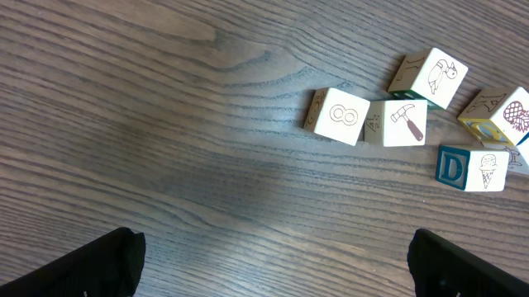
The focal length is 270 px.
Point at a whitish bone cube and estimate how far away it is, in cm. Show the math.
Position in the image: (471, 166)
Edges: (469, 190), (475, 147)
Span in pixels = √((475 − 469)² + (190 − 147)²) = 43 px
Real span ≈ 3.1 cm
Distance from the camera = focal length × real span ÷ span in pixels = 270 × 3.1 ÷ 43 = 19.5 cm
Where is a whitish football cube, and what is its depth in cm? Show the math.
Position in the image: (335, 120)
Edges: (329, 137), (344, 92)
Span in pixels = √((344 − 329)² + (137 − 92)²) = 47 px
Real span ≈ 3.0 cm
Distance from the camera = focal length × real span ÷ span in pixels = 270 × 3.0 ÷ 47 = 17.2 cm
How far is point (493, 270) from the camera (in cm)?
6.4
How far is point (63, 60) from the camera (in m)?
0.176
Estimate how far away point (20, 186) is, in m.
0.184
